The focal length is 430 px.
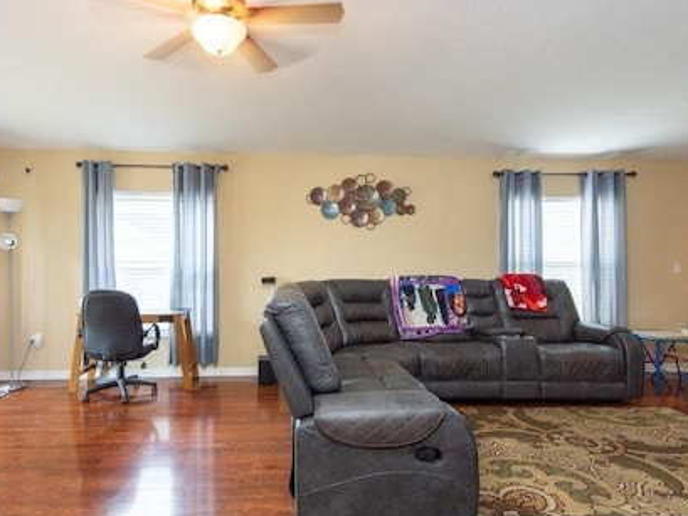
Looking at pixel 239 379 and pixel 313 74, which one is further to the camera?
pixel 239 379

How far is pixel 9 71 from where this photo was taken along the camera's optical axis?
2.74 metres

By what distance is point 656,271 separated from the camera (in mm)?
5417

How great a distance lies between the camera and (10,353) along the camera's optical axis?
3.93 metres

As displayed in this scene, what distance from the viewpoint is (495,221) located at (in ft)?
16.7

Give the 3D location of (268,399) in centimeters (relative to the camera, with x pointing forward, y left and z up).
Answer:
(368, 69, -124)

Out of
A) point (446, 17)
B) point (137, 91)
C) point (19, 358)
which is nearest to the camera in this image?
point (446, 17)

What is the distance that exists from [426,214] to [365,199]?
0.70m

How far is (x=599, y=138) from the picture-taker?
4675 mm

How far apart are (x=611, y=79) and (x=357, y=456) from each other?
335 cm

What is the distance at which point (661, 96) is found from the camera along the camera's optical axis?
3875mm

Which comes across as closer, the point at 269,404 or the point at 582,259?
the point at 269,404

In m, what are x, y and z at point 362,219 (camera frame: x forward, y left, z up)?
(4.81, -0.15, 0.42)

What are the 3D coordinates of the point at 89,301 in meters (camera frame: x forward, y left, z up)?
(3.33, 2.16, -0.37)

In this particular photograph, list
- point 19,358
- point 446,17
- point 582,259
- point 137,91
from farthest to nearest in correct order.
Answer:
1. point 582,259
2. point 19,358
3. point 137,91
4. point 446,17

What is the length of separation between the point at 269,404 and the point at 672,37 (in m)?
3.74

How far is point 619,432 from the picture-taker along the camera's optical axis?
3.26 m

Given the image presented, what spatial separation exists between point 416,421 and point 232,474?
3.76ft

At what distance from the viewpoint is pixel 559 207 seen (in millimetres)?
5234

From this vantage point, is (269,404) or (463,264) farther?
(463,264)

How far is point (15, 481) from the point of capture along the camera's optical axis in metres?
2.03

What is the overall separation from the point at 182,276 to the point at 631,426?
3.92 meters

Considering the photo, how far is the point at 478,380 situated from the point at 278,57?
3003 mm
